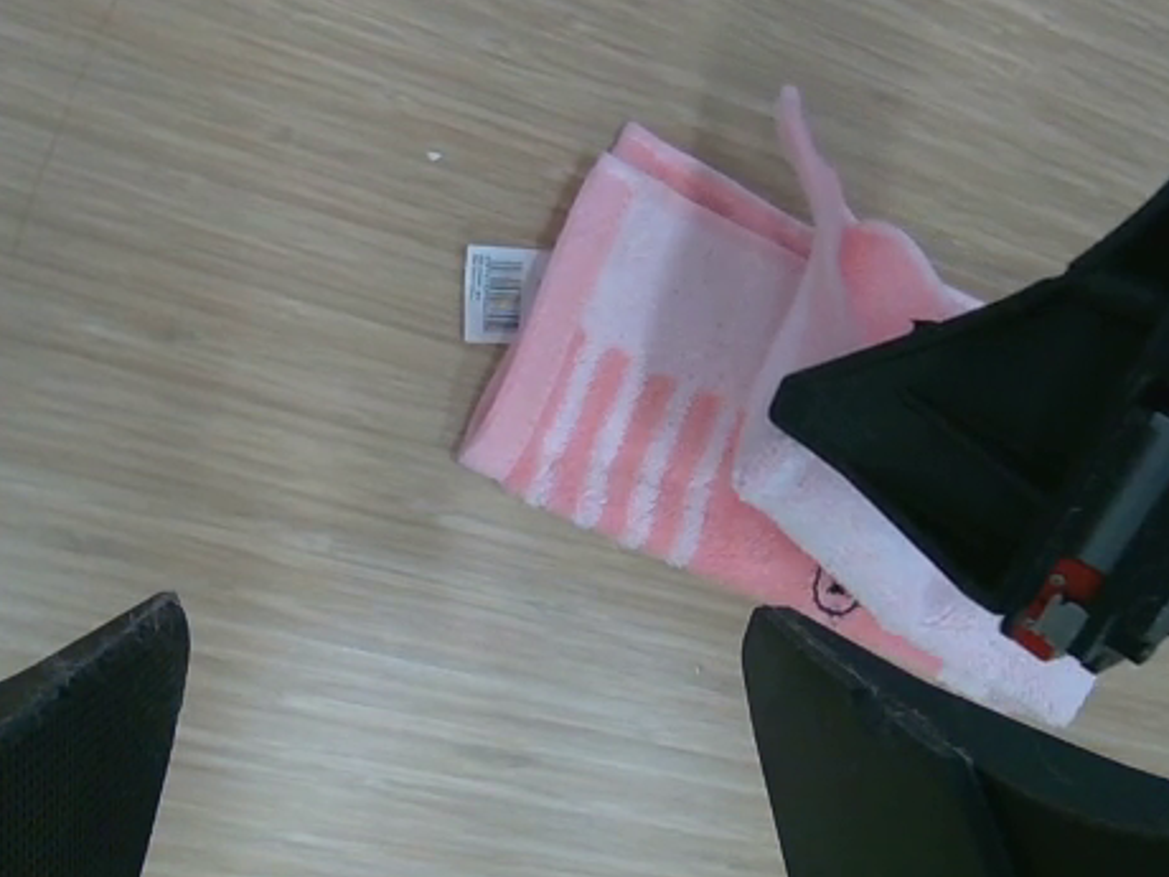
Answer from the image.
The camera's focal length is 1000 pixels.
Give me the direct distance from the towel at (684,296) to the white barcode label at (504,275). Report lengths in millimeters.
About 62 millimeters
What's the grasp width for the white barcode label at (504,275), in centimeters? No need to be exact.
About 2 centimeters
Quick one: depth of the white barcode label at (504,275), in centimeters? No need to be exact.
About 32 centimeters
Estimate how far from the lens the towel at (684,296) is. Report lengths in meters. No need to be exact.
About 0.33 meters
